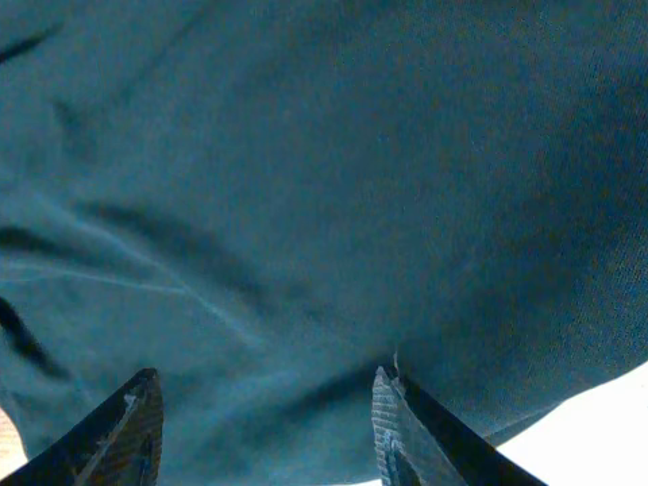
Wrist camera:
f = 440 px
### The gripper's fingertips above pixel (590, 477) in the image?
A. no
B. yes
B

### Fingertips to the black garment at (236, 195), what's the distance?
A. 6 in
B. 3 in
A

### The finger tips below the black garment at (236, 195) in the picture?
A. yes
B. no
A

